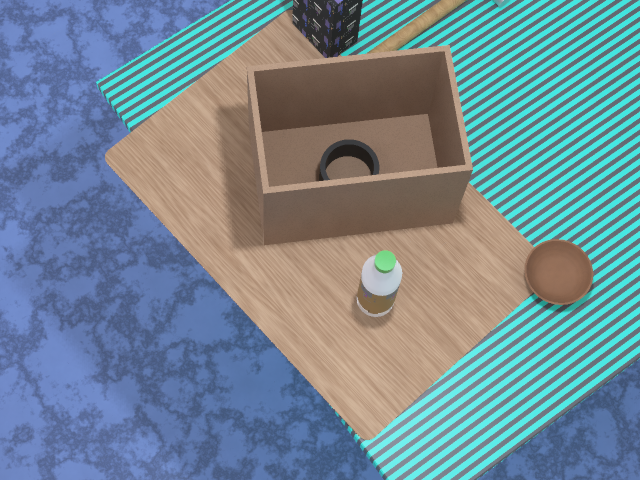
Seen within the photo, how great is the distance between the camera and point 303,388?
9.083 ft

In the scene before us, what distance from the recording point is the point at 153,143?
6.912 ft

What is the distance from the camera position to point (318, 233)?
6.687 ft

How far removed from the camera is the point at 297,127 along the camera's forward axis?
83.43 inches

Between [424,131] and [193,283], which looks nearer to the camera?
[424,131]

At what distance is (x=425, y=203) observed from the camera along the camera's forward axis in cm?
197.6

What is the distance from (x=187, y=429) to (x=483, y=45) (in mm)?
1050

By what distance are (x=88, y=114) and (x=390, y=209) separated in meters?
1.187

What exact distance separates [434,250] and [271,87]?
36.3cm

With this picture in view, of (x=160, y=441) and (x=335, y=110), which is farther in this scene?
(x=160, y=441)

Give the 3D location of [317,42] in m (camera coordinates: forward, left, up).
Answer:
(2.150, 0.004, 0.322)

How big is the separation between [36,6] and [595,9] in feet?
4.592

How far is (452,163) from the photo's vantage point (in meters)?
1.974

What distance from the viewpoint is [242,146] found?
83.09 inches

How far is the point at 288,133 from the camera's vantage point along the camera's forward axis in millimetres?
2118

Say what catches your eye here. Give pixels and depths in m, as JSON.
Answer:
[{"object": "bowl", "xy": [558, 271], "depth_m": 2.055}]

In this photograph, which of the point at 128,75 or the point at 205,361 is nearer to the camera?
the point at 128,75

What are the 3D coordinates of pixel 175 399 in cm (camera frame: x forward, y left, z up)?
(275.1, 30.2, -33.3)
